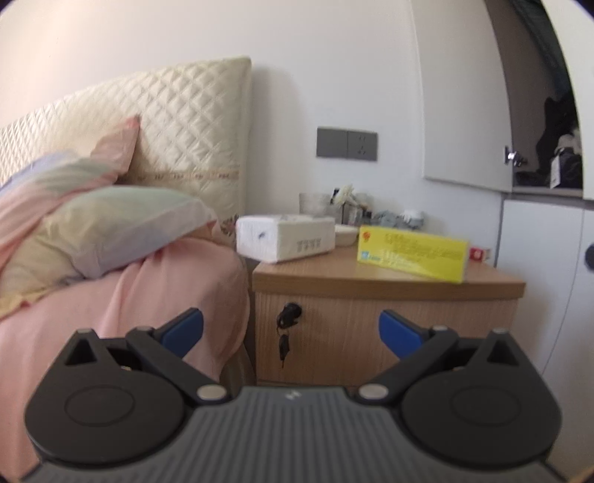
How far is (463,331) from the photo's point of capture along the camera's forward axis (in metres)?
0.326

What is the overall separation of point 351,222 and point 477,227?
44.6 centimetres

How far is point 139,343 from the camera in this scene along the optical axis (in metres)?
0.077

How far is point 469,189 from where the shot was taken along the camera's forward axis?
28.33 inches

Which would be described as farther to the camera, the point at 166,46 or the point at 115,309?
the point at 166,46

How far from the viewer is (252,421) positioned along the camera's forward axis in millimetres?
49

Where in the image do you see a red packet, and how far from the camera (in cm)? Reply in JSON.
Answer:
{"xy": [478, 255], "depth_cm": 43.2}

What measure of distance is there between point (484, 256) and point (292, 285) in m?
0.377

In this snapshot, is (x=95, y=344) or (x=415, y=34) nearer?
(x=95, y=344)

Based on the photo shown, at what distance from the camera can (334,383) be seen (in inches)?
13.90

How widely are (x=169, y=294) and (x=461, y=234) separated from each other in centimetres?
81.5

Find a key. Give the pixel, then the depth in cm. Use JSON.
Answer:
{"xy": [288, 320], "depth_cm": 31.5}

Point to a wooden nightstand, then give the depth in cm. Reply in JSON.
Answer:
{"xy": [385, 279], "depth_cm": 31.4}

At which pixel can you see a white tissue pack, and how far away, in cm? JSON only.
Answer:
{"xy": [286, 240], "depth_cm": 36.1}

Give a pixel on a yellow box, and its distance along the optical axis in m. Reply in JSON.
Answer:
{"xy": [411, 253], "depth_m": 0.341}

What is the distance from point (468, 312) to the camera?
1.048 ft

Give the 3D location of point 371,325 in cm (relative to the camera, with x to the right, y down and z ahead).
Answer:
(9.8, 10.2, 33.4)

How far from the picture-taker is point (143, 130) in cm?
58.8

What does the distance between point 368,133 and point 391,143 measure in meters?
0.072

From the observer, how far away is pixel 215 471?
35 mm

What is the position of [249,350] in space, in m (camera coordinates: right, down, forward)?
(-0.099, 0.225, 0.562)

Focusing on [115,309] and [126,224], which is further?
[126,224]
